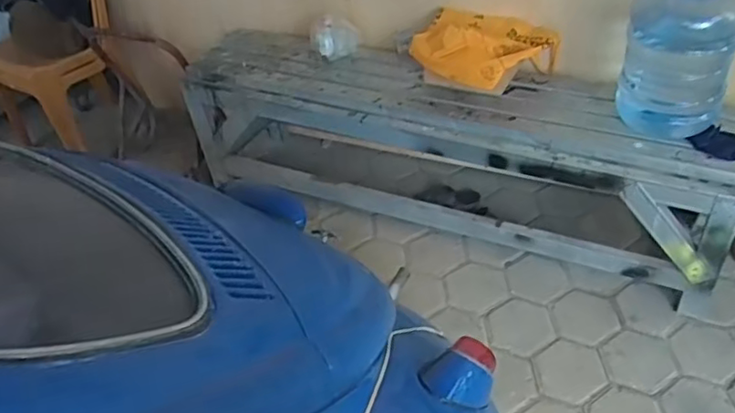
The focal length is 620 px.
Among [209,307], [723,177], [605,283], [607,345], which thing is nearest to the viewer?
[209,307]

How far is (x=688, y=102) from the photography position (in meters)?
1.495

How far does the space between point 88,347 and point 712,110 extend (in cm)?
155.9

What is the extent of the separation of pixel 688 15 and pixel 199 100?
4.994ft

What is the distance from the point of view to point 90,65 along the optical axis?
7.868 feet

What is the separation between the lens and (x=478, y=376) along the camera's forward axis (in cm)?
108.3

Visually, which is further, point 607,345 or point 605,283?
point 605,283

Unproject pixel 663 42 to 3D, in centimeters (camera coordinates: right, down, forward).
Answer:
(72.2, -40.0, 145.9)

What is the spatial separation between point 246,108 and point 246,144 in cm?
57.0

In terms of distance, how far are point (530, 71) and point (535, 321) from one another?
780 mm

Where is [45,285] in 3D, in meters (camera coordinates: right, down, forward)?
(-0.460, 0.114, 0.924)

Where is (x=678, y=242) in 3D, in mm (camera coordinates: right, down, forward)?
(833, 98, 1599)

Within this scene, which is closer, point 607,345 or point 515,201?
point 607,345

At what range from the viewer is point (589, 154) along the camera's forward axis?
5.345 ft

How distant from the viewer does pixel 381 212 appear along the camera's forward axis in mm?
2211

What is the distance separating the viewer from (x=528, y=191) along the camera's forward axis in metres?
2.148

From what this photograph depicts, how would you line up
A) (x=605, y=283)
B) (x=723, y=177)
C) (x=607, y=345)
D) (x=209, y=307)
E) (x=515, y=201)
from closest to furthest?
(x=209, y=307)
(x=723, y=177)
(x=607, y=345)
(x=605, y=283)
(x=515, y=201)

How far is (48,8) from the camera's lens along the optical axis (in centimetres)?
224.3

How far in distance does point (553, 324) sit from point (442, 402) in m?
0.914

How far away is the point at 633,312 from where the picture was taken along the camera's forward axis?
1805 mm

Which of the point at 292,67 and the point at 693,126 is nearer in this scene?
the point at 693,126

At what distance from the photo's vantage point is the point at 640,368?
1.633m

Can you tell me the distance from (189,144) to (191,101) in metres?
0.496
